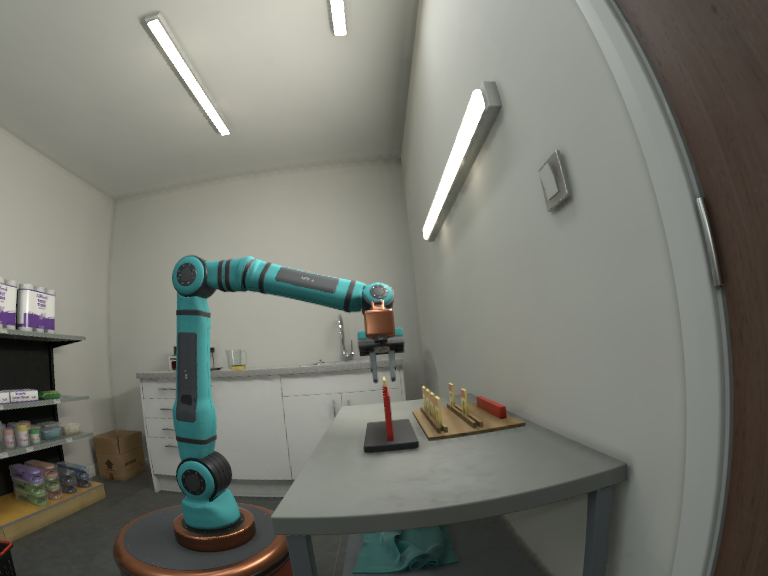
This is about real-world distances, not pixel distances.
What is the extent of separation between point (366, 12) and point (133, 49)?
4.151ft

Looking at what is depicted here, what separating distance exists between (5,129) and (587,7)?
3.31m

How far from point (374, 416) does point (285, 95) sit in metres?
2.04

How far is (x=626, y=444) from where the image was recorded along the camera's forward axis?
0.45 m

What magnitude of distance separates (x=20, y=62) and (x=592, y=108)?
8.667 feet

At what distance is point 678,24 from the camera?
25.3cm

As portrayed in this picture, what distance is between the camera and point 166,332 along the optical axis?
2.98m

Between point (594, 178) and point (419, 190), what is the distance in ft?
6.24

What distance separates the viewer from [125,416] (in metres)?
2.85

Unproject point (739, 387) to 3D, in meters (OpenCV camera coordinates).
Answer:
(0.345, 0.097, 0.251)

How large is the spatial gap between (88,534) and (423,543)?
76.84 inches

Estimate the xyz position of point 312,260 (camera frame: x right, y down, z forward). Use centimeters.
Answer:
(-58.3, -22.4, 309.3)

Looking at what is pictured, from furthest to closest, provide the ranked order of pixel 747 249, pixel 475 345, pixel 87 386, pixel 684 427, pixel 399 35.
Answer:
pixel 87 386
pixel 399 35
pixel 475 345
pixel 684 427
pixel 747 249

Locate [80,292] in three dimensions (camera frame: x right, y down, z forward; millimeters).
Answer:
(-2630, 39, 2611)

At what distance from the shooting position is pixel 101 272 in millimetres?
2940

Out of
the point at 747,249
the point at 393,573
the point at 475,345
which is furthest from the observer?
the point at 475,345

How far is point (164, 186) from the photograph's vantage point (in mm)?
3127

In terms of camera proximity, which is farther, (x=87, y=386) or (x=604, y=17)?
(x=87, y=386)

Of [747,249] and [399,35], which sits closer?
[747,249]

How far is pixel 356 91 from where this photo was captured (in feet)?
7.41

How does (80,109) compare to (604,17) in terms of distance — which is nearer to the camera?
(604,17)

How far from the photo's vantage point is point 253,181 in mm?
3199

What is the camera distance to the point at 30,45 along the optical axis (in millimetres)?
1116
